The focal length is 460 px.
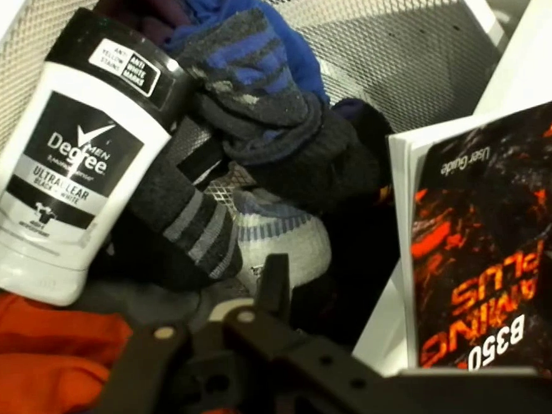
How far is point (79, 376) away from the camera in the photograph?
255mm

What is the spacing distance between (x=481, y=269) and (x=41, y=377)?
22.9 centimetres

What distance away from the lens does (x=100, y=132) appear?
9.57 inches

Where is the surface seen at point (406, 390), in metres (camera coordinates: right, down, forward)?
(0.023, 0.033, 0.080)

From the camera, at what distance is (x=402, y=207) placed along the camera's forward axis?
0.197 metres

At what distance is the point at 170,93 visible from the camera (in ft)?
0.808

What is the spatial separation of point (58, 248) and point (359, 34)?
23.1 centimetres

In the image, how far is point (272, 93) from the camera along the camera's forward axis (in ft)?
0.869

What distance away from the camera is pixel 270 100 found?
268 mm

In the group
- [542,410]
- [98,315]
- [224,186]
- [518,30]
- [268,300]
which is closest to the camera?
[542,410]

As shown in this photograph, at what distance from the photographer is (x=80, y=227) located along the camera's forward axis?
253mm

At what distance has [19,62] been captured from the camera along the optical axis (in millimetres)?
215

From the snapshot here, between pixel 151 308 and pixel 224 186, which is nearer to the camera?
pixel 151 308

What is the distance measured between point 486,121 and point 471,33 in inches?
3.66

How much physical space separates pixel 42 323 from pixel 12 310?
15 mm

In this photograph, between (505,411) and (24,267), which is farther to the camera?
(24,267)

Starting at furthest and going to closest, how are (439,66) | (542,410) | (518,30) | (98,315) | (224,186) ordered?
1. (224,186)
2. (439,66)
3. (98,315)
4. (518,30)
5. (542,410)

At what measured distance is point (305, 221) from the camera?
346mm

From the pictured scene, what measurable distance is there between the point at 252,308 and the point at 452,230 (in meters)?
0.129

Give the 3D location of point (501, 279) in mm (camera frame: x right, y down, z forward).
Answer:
(122, 39, 236)

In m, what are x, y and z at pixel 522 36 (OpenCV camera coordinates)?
(0.130, -0.090, 0.231)

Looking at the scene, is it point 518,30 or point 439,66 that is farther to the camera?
point 439,66
